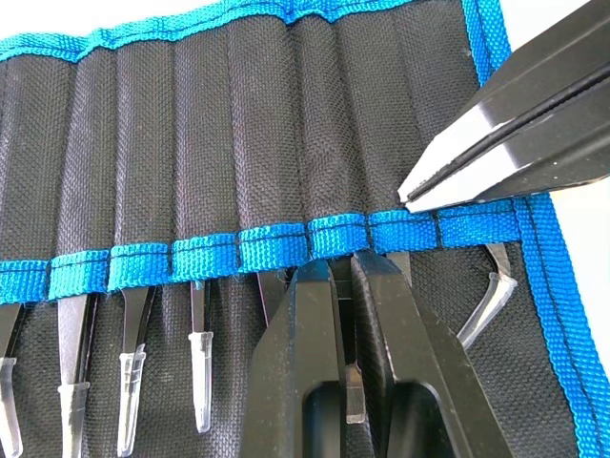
Report the depth value at the tweezers at x=197, y=367. Answer: Estimated at 96 mm.
Quick sanity check: the point at x=289, y=171 more than 60 mm out from the camera? (yes/no) Answer: Yes.
how far away is the point at x=432, y=21 from the camera in this shot Answer: Approximately 119 mm.
What's the camera's distance to the point at x=166, y=119? Answer: Its depth is about 116 mm.
what is distance between the tweezers at x=197, y=367 and the point at x=166, y=119 Answer: 74 mm or so.
Report the depth value at the point at x=514, y=370. Answer: Estimated at 92 mm.
the depth at the point at x=101, y=337? Answer: 104 mm, roughly.
